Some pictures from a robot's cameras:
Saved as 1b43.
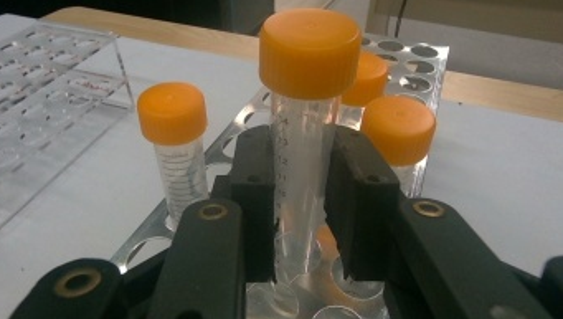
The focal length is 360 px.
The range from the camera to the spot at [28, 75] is 24.0 centimeters.
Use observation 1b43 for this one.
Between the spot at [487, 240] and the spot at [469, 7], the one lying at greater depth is the spot at [469, 7].
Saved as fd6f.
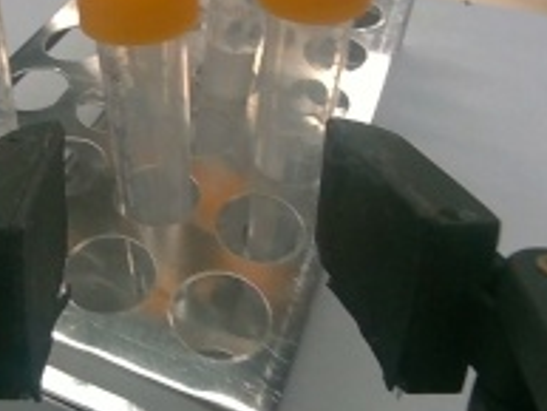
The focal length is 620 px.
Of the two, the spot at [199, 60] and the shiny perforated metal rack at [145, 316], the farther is the spot at [199, 60].
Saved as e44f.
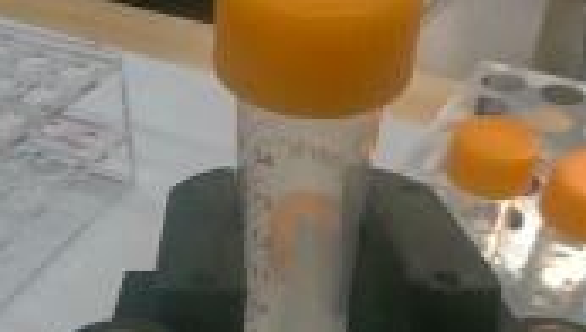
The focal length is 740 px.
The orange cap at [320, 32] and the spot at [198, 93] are 39.7 centimeters apart.
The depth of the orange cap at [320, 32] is 6.7 centimeters.
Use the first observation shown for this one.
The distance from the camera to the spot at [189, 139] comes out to 11.3 centimeters.
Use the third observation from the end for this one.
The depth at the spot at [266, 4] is 194.8 centimeters.
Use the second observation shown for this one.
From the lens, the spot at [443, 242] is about 8.1 centimeters away.
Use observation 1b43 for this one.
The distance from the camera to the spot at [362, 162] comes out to 8.0 centimeters.
